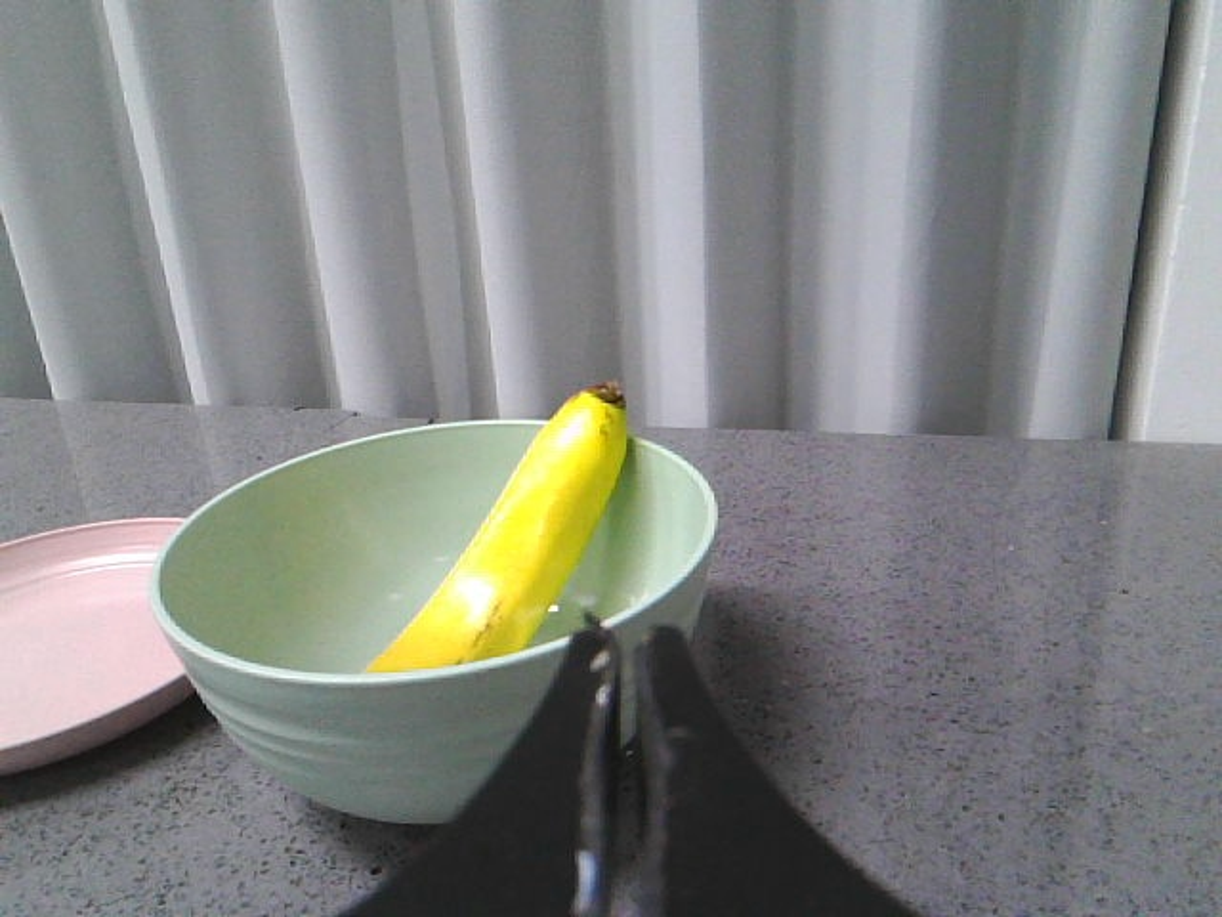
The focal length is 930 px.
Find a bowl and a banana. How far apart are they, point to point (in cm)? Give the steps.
Bowl: pixel (294, 574), depth ≈ 38.6 cm
Banana: pixel (506, 577), depth ≈ 35.3 cm
Difference across the image ≈ 9.1 cm
Depth difference = 38.6 - 35.3 = 3.3 cm
Distance = √(difference across the image² + depth difference²) = √(9.1² + 3.3²) = 9.7 cm
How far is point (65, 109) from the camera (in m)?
0.76
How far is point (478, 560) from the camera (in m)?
0.36
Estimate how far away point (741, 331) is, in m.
0.68
